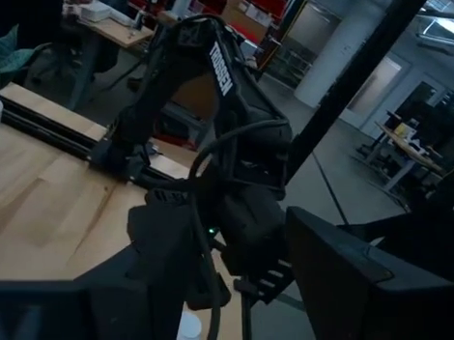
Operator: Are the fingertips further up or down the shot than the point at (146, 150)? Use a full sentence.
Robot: In the shot, the fingertips appear further down.
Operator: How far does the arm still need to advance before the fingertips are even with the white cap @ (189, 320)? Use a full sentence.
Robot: Depth-wise, along the approach, the white cap @ (189, 320) lies in front of the fingers by 24.9 centimeters.
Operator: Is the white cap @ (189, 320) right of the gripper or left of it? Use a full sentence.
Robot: Horizontally, the white cap @ (189, 320) is offset from the gripper to the left.
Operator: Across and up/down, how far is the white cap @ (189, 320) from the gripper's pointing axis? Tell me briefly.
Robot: The gripper should go 4.7 centimeters left and 30.1 centimeters down.
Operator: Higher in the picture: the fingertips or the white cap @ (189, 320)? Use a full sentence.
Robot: The fingertips are higher in the picture.
